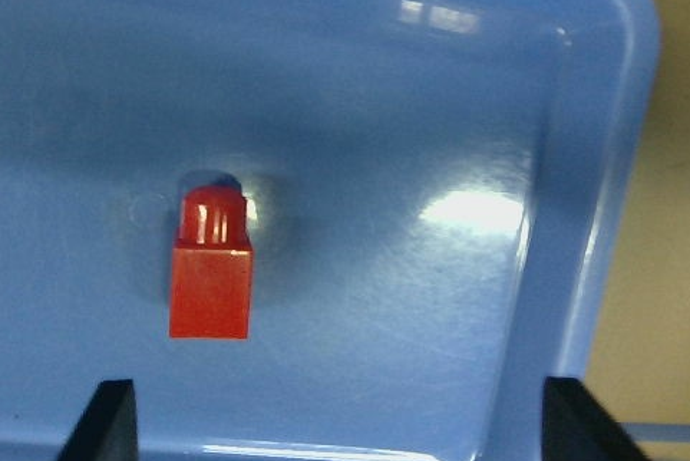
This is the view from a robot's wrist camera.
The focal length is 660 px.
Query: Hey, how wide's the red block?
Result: Roughly 0.030 meters
